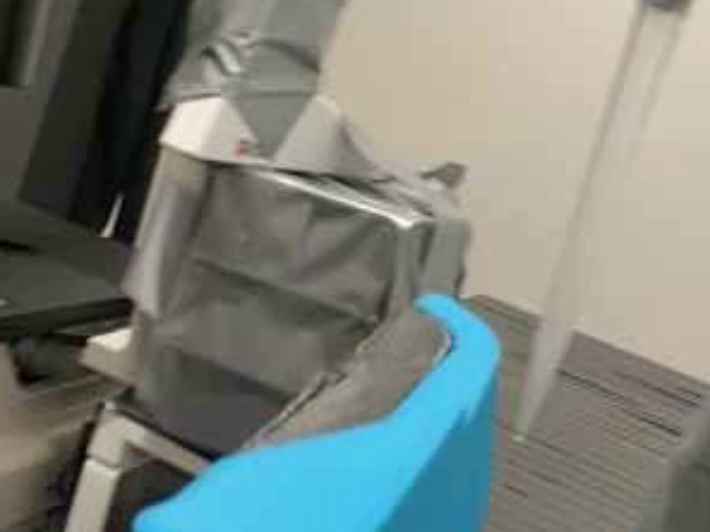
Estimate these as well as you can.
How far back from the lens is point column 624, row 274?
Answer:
~107.3 cm
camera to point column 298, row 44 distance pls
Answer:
~40.6 cm
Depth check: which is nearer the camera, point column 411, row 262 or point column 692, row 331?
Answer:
point column 411, row 262
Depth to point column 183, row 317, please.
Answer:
~41.4 cm
